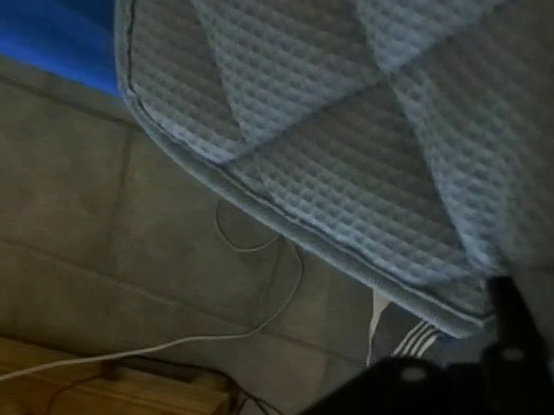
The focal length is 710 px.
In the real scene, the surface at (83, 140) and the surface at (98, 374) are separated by 1.5 feet, point to point.
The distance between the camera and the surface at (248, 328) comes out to 4.6 feet.
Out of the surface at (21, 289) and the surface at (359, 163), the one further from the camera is the surface at (21, 289).
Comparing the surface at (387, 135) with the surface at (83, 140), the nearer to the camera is the surface at (387, 135).
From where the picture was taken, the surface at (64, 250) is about 4.7 feet away.
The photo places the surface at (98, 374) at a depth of 4.7 feet.
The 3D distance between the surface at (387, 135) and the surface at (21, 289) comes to 4.7 feet.
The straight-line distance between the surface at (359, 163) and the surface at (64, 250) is 4.3 feet.
